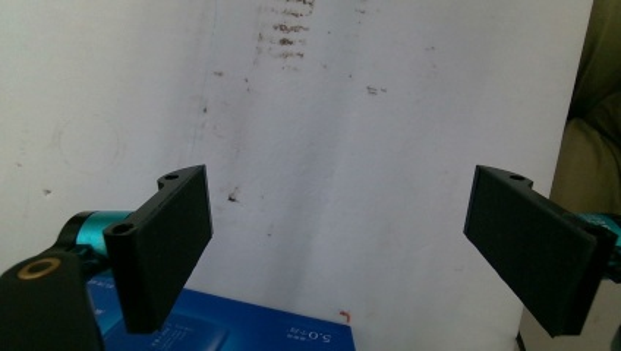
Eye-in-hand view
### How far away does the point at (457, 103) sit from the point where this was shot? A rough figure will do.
26 centimeters.

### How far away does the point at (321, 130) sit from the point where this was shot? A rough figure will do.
26 centimeters.

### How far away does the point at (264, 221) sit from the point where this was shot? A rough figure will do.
26 centimeters.

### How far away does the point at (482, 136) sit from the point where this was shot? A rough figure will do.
26 centimeters.

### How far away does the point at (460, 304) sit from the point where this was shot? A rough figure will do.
26 centimeters.

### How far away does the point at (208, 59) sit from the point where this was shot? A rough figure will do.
26 centimeters.

